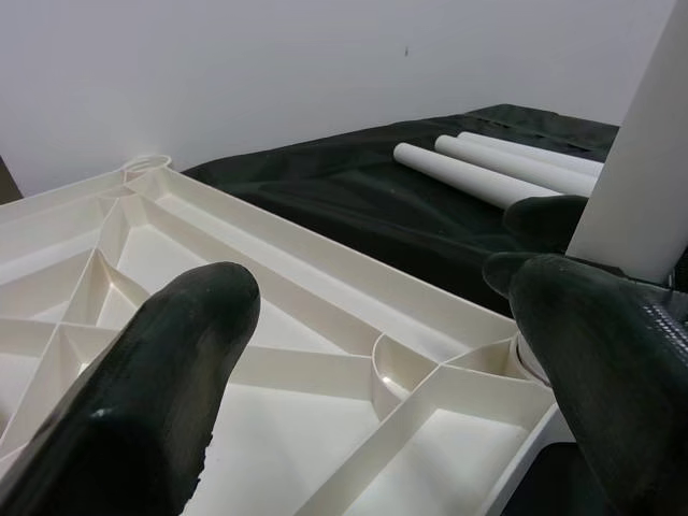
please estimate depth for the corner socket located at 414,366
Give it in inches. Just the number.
8.9
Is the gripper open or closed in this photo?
The gripper is open, with a wide gap between its dark fingers.
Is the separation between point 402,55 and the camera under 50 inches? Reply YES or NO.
YES
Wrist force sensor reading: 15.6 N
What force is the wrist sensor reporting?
The wrist sensor is reporting a force of 15.6 N.
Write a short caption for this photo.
Gripper above a ribbed white plastic panel
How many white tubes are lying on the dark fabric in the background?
Three tubes
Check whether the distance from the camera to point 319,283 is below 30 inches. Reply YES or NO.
YES
